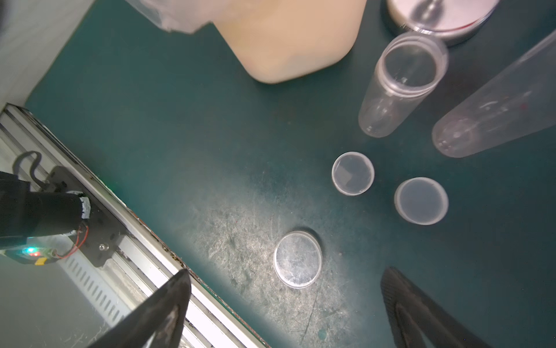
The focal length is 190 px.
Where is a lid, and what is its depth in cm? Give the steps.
Pixel: (298, 254)
Opposite edges: (273, 259), (322, 259)
Size in the image = 322 − 273 = 49 px
Actual size ≈ 6.7 cm
Depth = focal length × actual size ÷ size in the image = 190 × 6.7 ÷ 49 = 26.0 cm
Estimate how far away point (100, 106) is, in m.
0.38
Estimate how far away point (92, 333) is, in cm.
30.4
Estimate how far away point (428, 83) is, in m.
0.18
